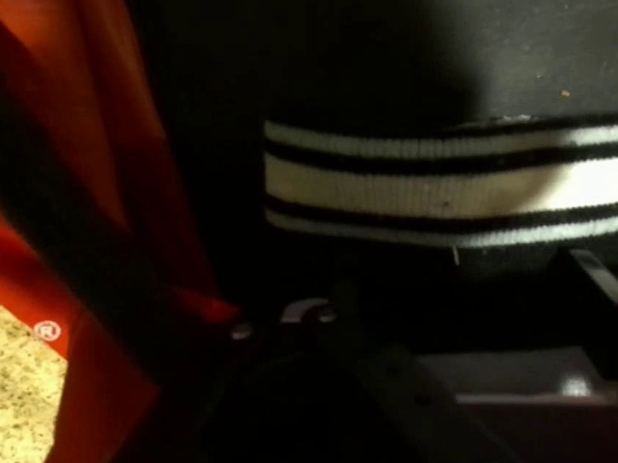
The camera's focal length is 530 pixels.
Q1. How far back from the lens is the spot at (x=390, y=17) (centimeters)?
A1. Approximately 21.0 centimeters.

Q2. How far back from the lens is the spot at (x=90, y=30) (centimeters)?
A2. Approximately 20.0 centimeters.

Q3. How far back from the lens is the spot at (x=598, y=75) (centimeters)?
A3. Approximately 21.7 centimeters.

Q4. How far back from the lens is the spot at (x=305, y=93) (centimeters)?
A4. Approximately 22.7 centimeters.

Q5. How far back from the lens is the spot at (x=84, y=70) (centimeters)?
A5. Approximately 19.4 centimeters.

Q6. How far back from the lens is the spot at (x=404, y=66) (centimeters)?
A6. Approximately 21.9 centimeters.

